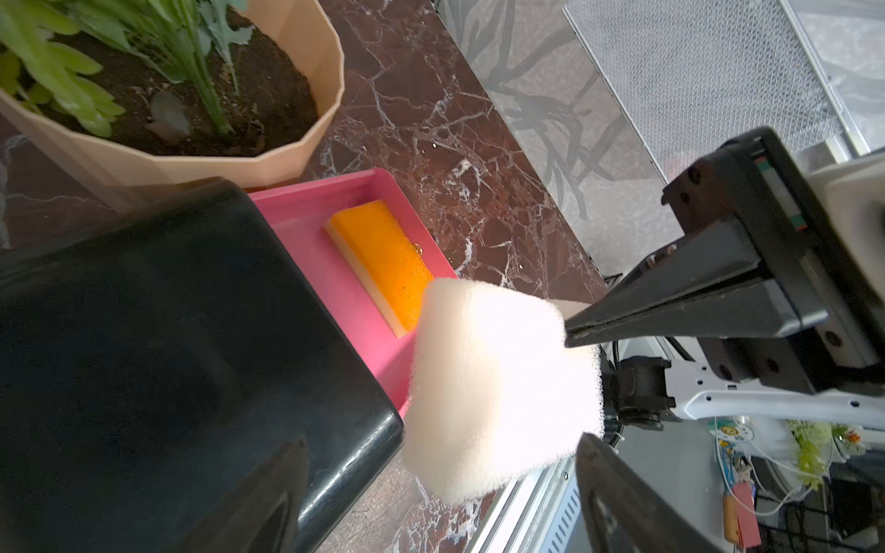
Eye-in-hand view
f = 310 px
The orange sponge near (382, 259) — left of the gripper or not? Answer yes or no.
Yes.
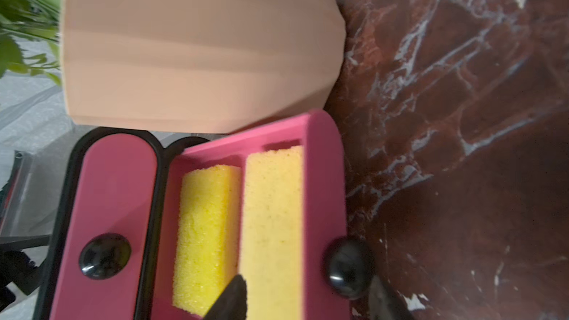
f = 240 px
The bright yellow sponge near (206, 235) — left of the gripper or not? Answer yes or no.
Yes.
